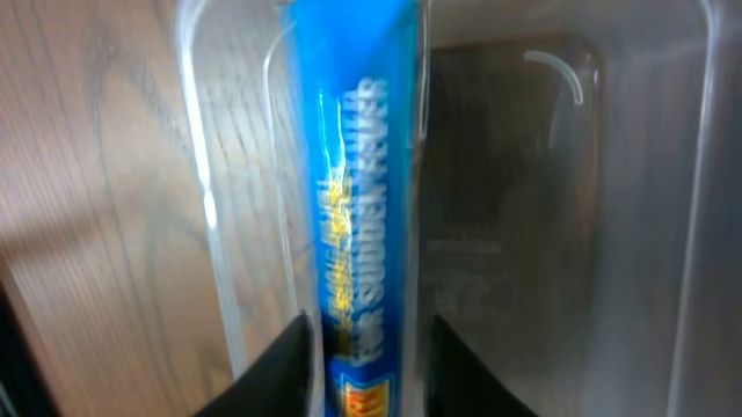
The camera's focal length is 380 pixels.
Q: Which way is the container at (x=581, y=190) from the hand, and how far along each of the hand's axes?
A: 95 mm to the right, 8 mm up, 84 mm forward
